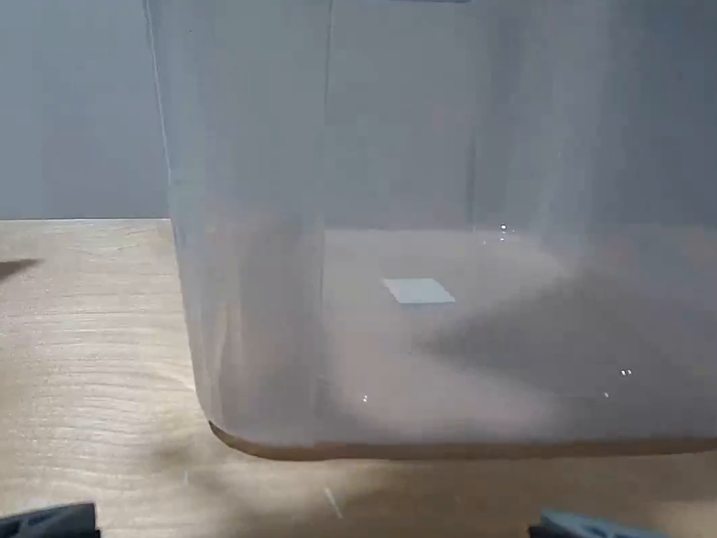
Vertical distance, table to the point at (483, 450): 0.0 cm.
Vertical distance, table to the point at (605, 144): 11.1 cm.
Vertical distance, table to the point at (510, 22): 14.3 cm.
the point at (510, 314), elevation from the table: 5.7 cm.
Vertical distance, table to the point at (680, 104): 12.4 cm.
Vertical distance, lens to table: 13.1 cm.
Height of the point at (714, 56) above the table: 13.8 cm.
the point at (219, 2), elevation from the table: 14.7 cm.
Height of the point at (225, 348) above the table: 4.4 cm.
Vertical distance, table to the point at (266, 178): 10.0 cm.
